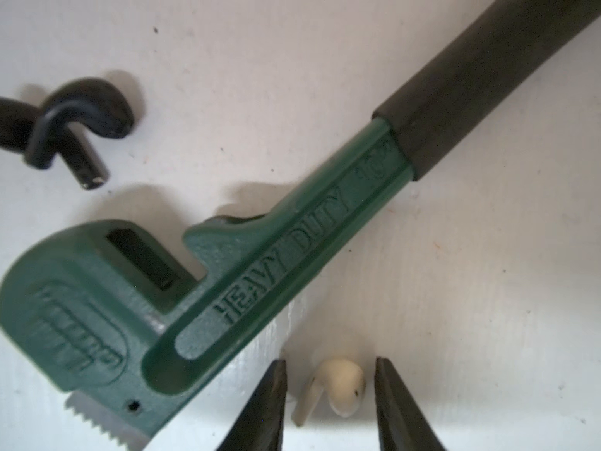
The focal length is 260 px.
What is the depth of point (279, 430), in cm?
8.3
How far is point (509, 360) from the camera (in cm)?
10.1
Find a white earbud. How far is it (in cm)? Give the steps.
Location: (338, 378)
Edges: (307, 384), (356, 410)
Apparent size = √((356 - 307)² + (410 - 384)²) = 55 px
True size ≈ 1.9 cm
Depth = focal length · true size / apparent size = 260 · 1.9 / 55 = 9.0 cm
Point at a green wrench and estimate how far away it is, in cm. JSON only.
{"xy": [129, 333], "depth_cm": 7.2}
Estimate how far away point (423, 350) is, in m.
0.099
